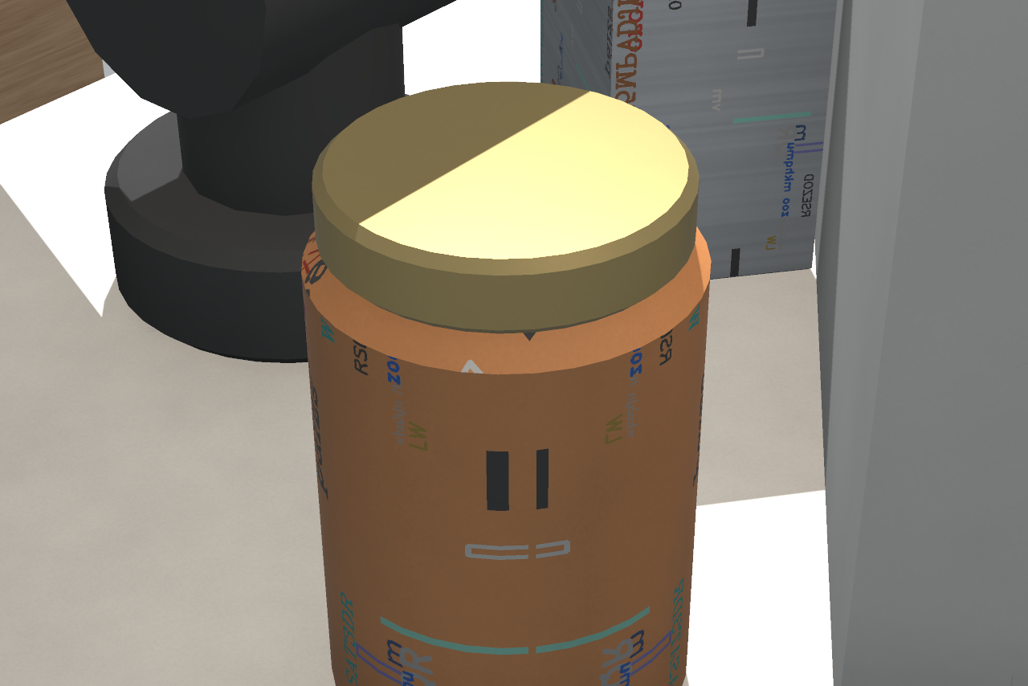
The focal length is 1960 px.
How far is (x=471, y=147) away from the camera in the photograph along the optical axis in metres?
0.360

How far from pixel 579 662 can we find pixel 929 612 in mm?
71

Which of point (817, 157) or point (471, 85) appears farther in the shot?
point (817, 157)

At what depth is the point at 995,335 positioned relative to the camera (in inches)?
13.80

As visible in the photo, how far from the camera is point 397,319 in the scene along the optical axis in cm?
34.1

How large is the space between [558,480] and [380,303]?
0.045 metres

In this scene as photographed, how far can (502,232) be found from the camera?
335mm

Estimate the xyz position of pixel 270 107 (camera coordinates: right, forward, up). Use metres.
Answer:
(-0.062, 0.500, 0.060)

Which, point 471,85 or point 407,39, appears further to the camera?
point 407,39

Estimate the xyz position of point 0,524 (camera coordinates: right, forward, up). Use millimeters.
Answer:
(-123, 467, -43)

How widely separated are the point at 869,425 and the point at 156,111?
343 millimetres

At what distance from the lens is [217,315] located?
0.513m

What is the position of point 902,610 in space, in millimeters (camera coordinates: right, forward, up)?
(77, 388, -53)

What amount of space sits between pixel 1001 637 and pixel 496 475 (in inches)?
4.51

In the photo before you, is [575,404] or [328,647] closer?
[575,404]

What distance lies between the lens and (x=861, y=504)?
37.8 cm

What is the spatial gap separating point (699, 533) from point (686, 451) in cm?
9.7

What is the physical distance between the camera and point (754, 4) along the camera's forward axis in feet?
1.672

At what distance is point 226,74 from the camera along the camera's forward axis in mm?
475

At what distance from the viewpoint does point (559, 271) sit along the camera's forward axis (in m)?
0.328

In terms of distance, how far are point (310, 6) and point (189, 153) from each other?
7.6cm

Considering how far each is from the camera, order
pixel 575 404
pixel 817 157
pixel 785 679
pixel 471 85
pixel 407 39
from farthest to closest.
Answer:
pixel 407 39 > pixel 817 157 > pixel 785 679 > pixel 471 85 > pixel 575 404

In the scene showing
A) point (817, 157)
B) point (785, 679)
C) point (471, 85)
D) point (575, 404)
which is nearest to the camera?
point (575, 404)
